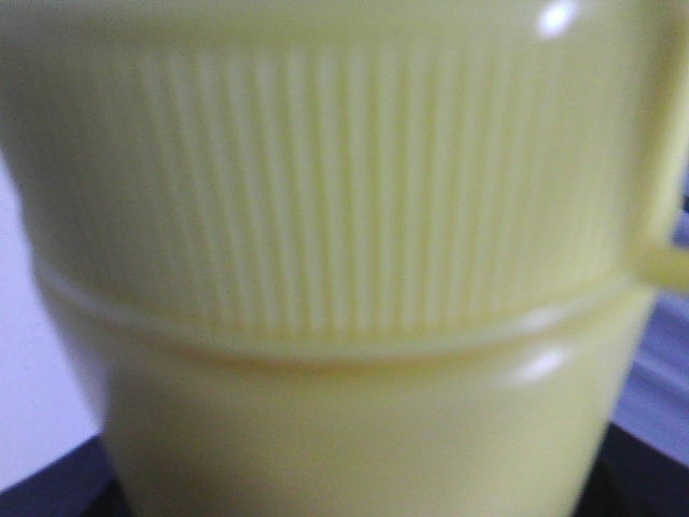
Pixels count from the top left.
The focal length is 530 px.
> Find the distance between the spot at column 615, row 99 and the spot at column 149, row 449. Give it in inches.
5.0 inches
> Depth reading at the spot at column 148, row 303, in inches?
3.3 inches
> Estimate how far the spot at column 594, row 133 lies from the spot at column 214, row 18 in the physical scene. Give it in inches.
4.3 inches
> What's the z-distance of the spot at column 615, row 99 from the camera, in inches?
5.1 inches
